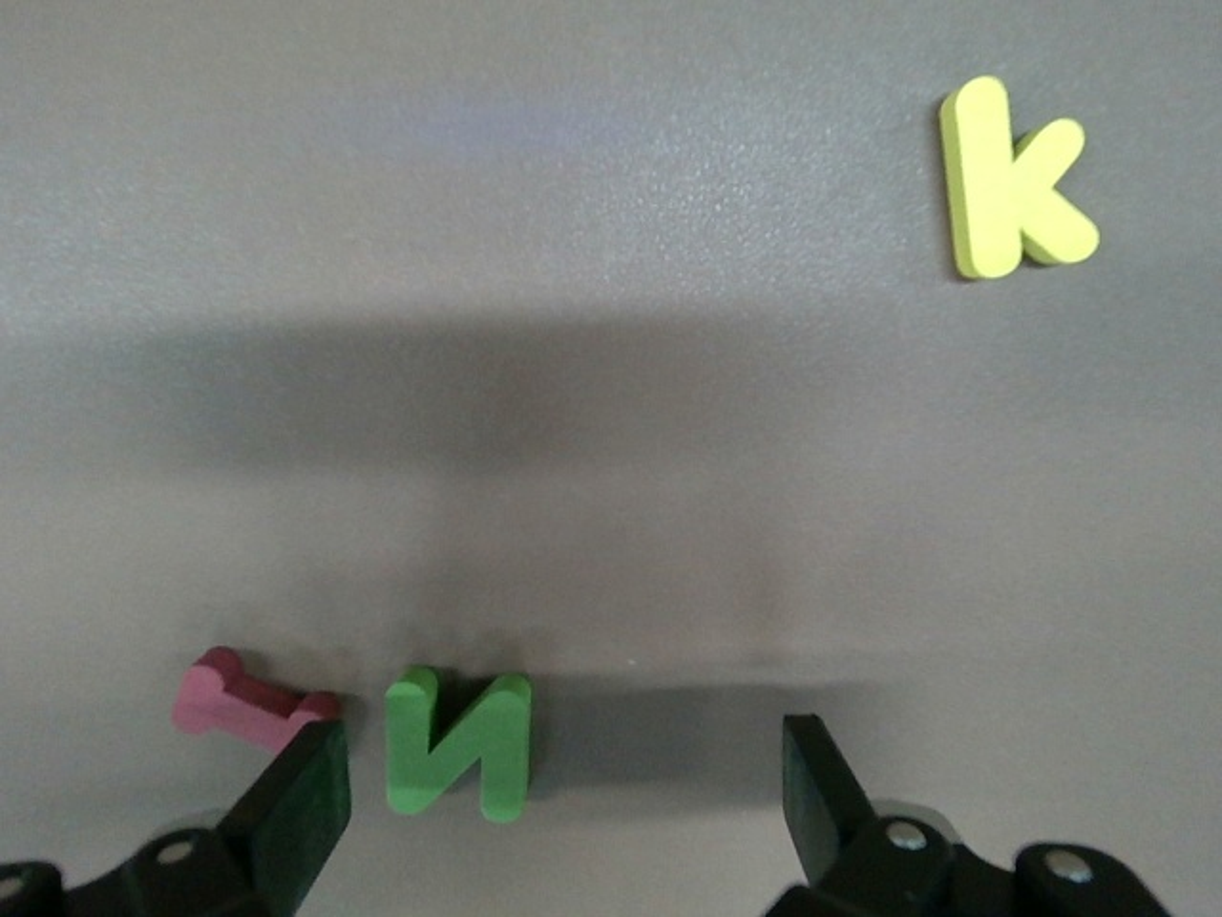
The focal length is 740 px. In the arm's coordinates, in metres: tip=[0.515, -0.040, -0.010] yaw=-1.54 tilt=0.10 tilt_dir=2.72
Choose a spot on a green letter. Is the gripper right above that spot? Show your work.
Green letter: at (459, 744)
Spot straight below the gripper: (566, 730)
Gap right in the picture ≈ -0.022 m
Gap up in the picture ≈ 0.003 m
Picture right, in the arm's axes = (cos(yaw), sin(yaw)) = (cos(-1.54), sin(-1.54)) = (0.031, -1.000)
Picture up, in the arm's axes = (-sin(yaw), cos(yaw)) = (1.000, 0.031)
Move = gap right × picture right + gap up × picture up = -0.022 × (0.031, -1.000) + 0.003 × (1.000, 0.031) = (0.002, 0.022) m
Goal = tip + move = (0.515, -0.040) + (0.002, 0.022) = (0.517, -0.018) m
Distance to move = √(0.002² + 0.022²) = 0.022 m
Lined up (within 0.02 m)? 0.022 ≥ 0.02, so no
